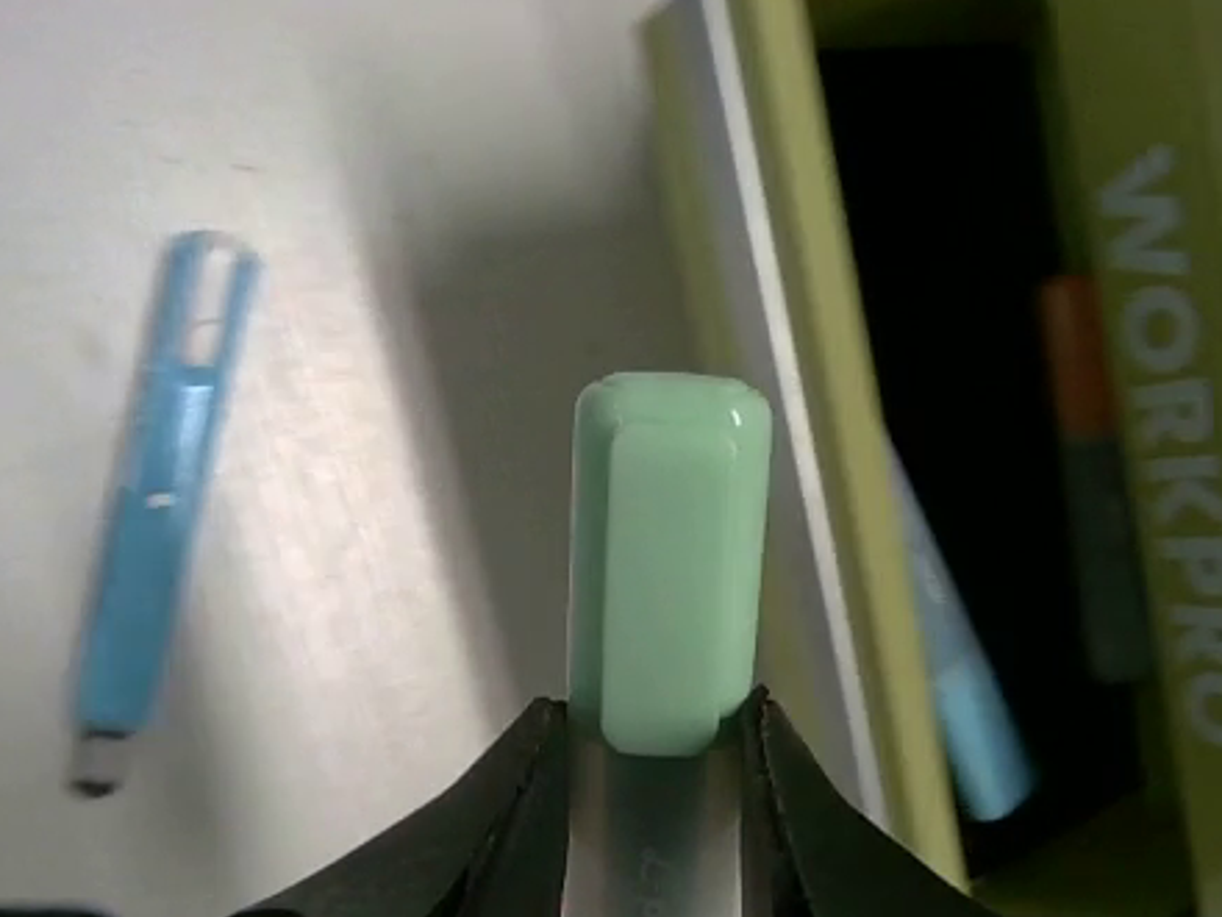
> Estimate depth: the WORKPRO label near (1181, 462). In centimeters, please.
23cm
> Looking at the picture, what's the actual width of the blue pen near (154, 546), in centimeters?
2cm
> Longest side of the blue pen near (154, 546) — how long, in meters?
0.14m
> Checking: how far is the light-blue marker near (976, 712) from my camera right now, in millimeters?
282mm
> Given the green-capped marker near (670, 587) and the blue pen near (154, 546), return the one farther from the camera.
the blue pen
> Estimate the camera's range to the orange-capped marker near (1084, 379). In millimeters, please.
279mm
